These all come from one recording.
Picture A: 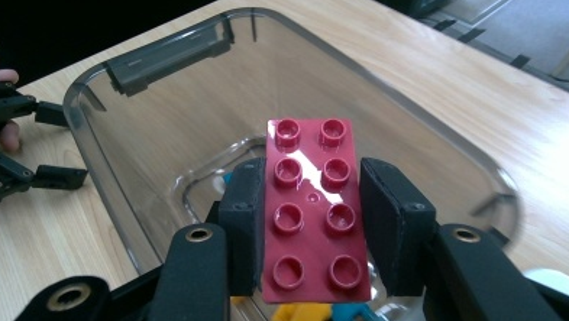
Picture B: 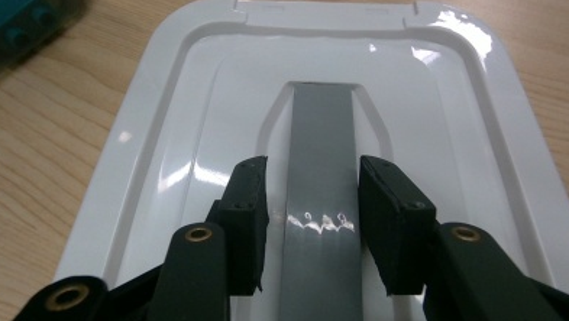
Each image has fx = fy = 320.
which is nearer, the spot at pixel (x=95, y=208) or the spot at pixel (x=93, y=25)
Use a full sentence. In the depth comparison of the spot at pixel (x=95, y=208) and the spot at pixel (x=93, y=25), the closer one is the spot at pixel (x=95, y=208).
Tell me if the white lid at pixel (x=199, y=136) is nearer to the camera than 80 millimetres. No.
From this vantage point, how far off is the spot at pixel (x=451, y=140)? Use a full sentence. The distance from the camera to the spot at pixel (x=451, y=140) is 132 millimetres.
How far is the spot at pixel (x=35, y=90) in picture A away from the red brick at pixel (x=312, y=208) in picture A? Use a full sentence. The distance of the spot at pixel (x=35, y=90) in picture A from the red brick at pixel (x=312, y=208) in picture A is about 438 millimetres.
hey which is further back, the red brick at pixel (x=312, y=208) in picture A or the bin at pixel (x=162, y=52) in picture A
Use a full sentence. Looking at the red brick at pixel (x=312, y=208) in picture A and the bin at pixel (x=162, y=52) in picture A, the one further back is the bin.
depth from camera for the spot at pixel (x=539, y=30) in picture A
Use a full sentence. The distance from the camera to the spot at pixel (x=539, y=30) in picture A comes out to 1505 millimetres.
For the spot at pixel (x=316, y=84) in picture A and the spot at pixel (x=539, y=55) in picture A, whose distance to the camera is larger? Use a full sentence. Of the spot at pixel (x=316, y=84) in picture A and the spot at pixel (x=539, y=55) in picture A, the one sitting further away is the spot at pixel (x=539, y=55) in picture A.
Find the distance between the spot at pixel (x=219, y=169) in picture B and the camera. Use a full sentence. The depth of the spot at pixel (x=219, y=169) in picture B is 128 millimetres.
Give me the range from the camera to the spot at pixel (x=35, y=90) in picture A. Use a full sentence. The spot at pixel (x=35, y=90) in picture A has a depth from the camera of 385 millimetres.
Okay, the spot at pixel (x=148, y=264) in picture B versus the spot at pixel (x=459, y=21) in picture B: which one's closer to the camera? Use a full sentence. From the camera's viewpoint, the closer of the spot at pixel (x=148, y=264) in picture B and the spot at pixel (x=459, y=21) in picture B is the spot at pixel (x=148, y=264) in picture B.
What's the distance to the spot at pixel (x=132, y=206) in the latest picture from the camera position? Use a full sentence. From the lens, the spot at pixel (x=132, y=206) in the latest picture is about 123 millimetres away.
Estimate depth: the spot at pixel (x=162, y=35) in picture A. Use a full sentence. Looking through the camera, the spot at pixel (x=162, y=35) in picture A is about 443 millimetres away.
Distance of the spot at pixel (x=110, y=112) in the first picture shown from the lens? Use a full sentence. The distance from the camera to the spot at pixel (x=110, y=112) in the first picture shown is 223 millimetres.
